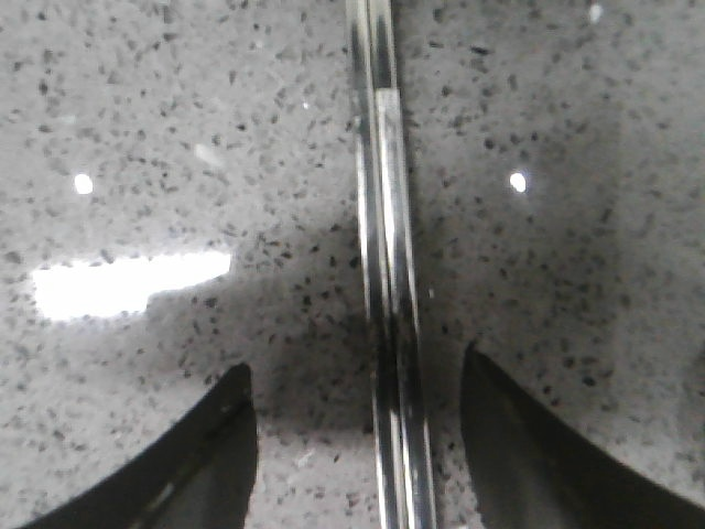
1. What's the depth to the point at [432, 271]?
Around 0.124 metres.
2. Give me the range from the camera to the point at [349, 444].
Around 0.132 metres.
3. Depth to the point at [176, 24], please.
Around 0.113 metres.
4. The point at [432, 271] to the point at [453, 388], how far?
Around 0.029 metres.
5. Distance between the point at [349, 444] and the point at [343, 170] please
Around 0.066 metres.
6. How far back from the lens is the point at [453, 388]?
Around 0.129 metres.
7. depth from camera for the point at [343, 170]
Around 0.119 metres.
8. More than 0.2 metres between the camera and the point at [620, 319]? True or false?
False.
